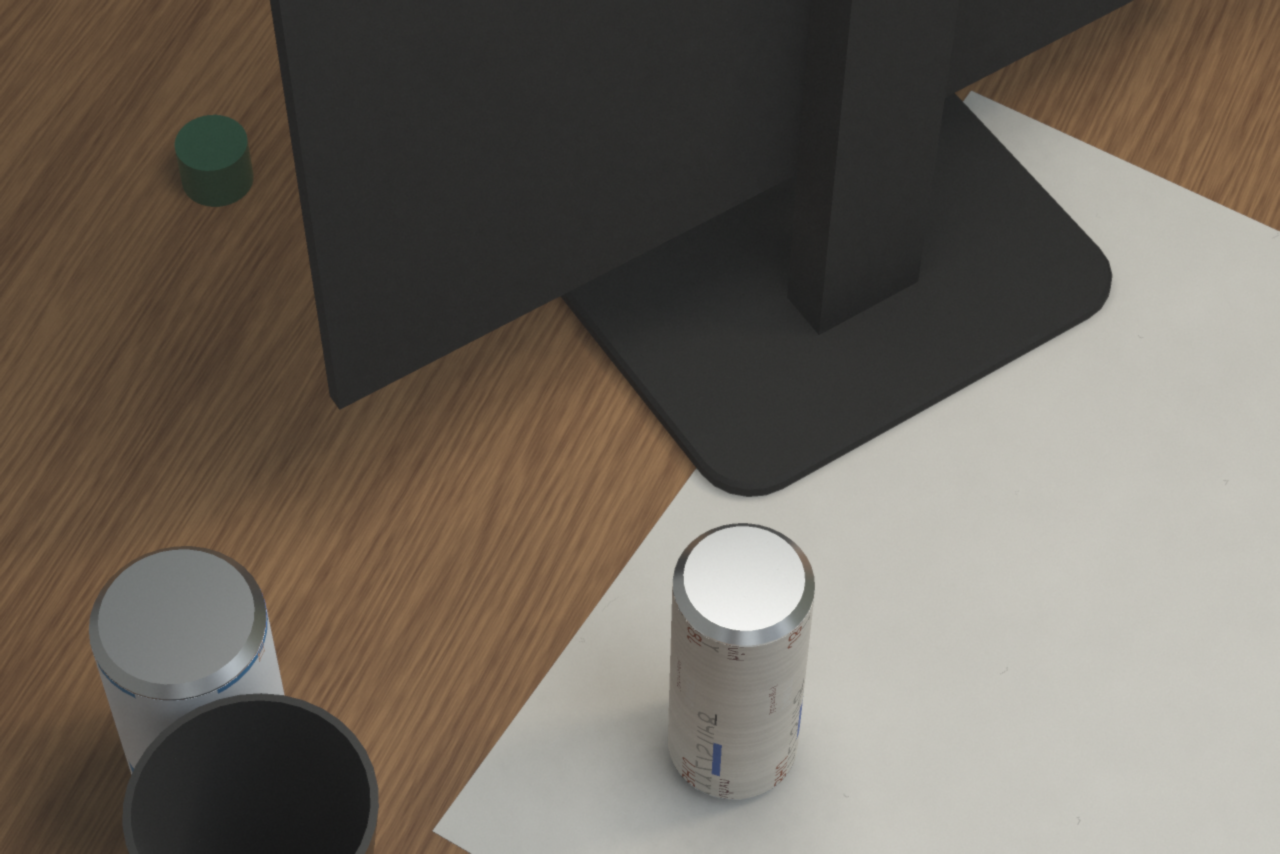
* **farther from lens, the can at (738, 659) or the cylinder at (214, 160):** The cylinder
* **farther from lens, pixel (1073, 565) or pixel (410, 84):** Pixel (1073, 565)
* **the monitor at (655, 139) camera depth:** 111.8 centimetres
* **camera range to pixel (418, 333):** 112.2 centimetres
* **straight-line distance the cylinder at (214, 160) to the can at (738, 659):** 40.1 centimetres
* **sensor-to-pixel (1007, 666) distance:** 117.4 centimetres
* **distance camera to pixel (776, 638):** 103.2 centimetres
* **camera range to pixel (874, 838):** 113.0 centimetres
